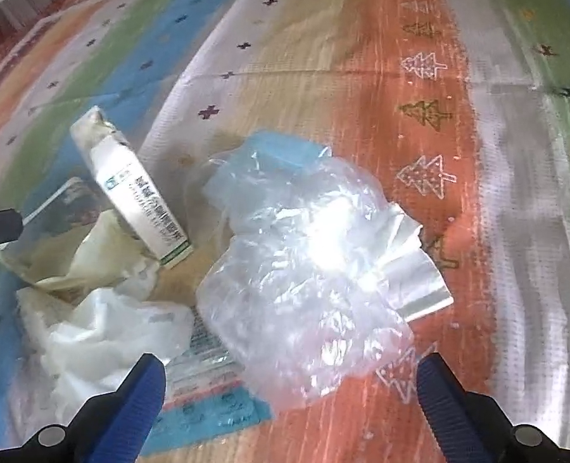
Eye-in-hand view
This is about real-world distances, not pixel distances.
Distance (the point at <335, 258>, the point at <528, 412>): 140 mm.
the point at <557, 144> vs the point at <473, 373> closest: The point at <473, 373>.
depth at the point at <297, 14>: 431 mm.
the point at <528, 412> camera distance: 167 mm.
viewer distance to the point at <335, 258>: 177 mm.
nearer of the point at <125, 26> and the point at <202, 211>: The point at <202, 211>.
